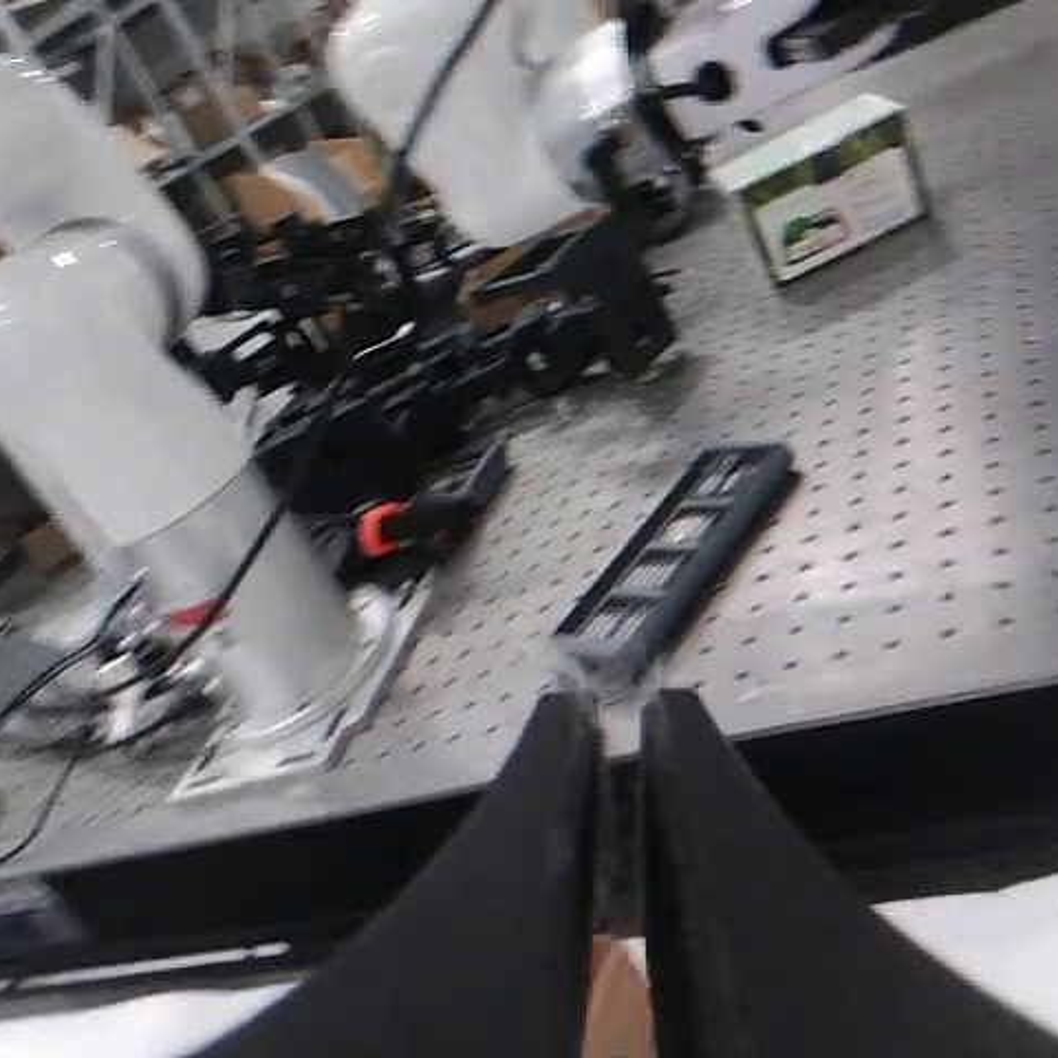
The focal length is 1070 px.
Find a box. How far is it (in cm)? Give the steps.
Location: (829, 186)
Endpoints: (750, 226), (910, 146)
Size in the image = √((910 - 750)² + (226 - 146)²) = 179 px
Actual size ≈ 14.3 cm
Distance from the camera = focal length · actual size / size in the image = 1070 · 14.3 / 179 = 85.5 cm
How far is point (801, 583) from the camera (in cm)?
57.4
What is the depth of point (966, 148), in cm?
101.8
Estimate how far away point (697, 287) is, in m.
1.032
